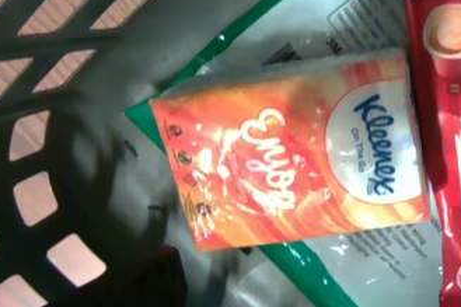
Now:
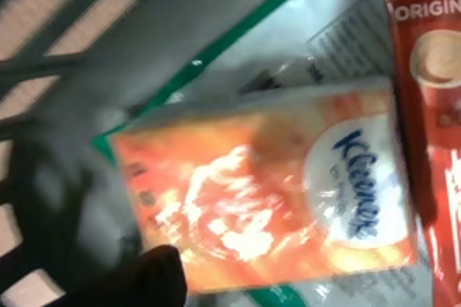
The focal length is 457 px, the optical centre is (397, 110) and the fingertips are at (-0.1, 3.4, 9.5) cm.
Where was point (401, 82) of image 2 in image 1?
[414, 52]
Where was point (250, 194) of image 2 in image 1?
[277, 154]
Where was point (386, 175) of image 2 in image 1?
[402, 136]
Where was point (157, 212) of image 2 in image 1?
[193, 170]
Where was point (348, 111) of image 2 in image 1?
[367, 76]
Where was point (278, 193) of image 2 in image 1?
[302, 153]
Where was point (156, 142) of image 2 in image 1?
[191, 106]
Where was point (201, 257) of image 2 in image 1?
[230, 214]
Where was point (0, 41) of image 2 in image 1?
[53, 12]
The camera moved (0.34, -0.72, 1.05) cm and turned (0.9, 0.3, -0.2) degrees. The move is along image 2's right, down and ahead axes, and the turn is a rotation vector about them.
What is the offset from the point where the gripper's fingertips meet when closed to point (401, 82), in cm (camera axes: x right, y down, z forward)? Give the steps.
Same point in image 1: (414, 52)
Lens distortion: small
Without the rotation = (414, 52) rotated by (-0.9, -0.3, 0.2) degrees = (412, 59)
Parallax in y = 59 - 82 = -23 px
Pixels from centre = 59 - 110 = -51 px
Depth = (focal length × move down - pixels from centre × move ahead) / parallax = (457 × (-0.72) - (-51) × 1.05) / (-23) = (-329.04 - (-53.55)) / (-23) = -275.49 / (-23) = 12.0 cm
Right of the camera = (x - centre x) × depth / focal length = (401 - 397) × 12.0 / 457 = 0.1 cm
Down from the camera = (y - centre y) × depth / focal length = (82 - 110) × 12.0 / 457 = -0.7 cm
Offset = (right, down, depth) - fingertips = (0.1, -0.7, 12.0) - (-0.1, 3.4, 9.5) = (0.2, -4.1, 2.5) cm
Would the fingertips close on that exact spot? no
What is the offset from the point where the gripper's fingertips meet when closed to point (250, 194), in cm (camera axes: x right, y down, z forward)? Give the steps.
Same point in image 1: (277, 154)
Lens distortion: small
Without the rotation = (277, 154) rotated by (-0.9, -0.3, 0.2) degrees = (274, 161)
Parallax in y = 161 - 194 = -33 px
Pixels from centre = 161 - 110 = 51 px
Depth = (focal length × move down - pixels from centre × move ahead) / parallax = (457 × (-0.72) - 51 × 1.05) / (-33) = (-329.04 - 53.55) / (-33) = -382.59 / (-33) = 11.6 cm
Right of the camera = (x - centre x) × depth / focal length = (250 - 397) × 11.6 / 457 = -3.7 cm
Down from the camera = (y - centre y) × depth / focal length = (194 - 110) × 11.6 / 457 = 2.1 cm
Offset = (right, down, depth) - fingertips = (-3.7, 2.1, 11.6) - (-0.1, 3.4, 9.5) = (-3.6, -1.3, 2.1) cm
Would the fingertips close on that exact spot? no
